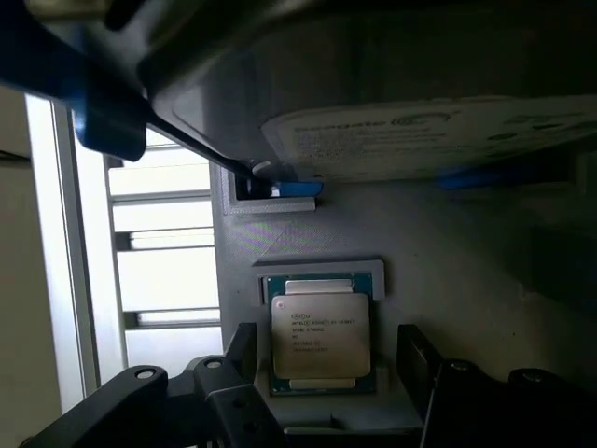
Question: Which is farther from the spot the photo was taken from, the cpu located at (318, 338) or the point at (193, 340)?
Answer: The point at (193, 340).

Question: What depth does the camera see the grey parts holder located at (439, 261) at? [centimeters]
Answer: Roughly 16.4 cm.

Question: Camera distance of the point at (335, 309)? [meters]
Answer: Roughly 0.153 m.

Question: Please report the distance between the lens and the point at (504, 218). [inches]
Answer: Roughly 6.3 in.

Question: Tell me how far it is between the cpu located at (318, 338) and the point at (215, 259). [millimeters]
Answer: Roughly 58 mm.

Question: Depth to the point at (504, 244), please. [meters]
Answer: Roughly 0.162 m.

